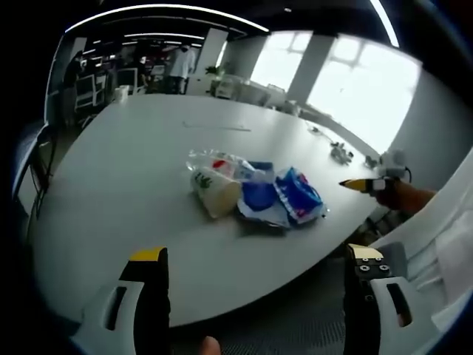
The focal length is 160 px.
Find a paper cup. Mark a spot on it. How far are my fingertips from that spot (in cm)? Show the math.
Where the fingertips would meet: at (249, 243), depth ≈ 12.4 cm
Paper cup: at (219, 192), depth ≈ 25.0 cm
Forward = object depth - fingertip depth = 25.0 - 12.4 = 12.6 cm
Right of the fingertips ≈ -5.1 cm
Down from the fingertips ≈ -3.4 cm
Total distance = √(forward² + right² + down²) = √(12.6² + (-5.1)² + (-3.4)²) = 14.0 cm
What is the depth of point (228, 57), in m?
4.249
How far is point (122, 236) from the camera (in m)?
0.174
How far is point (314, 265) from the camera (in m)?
0.257
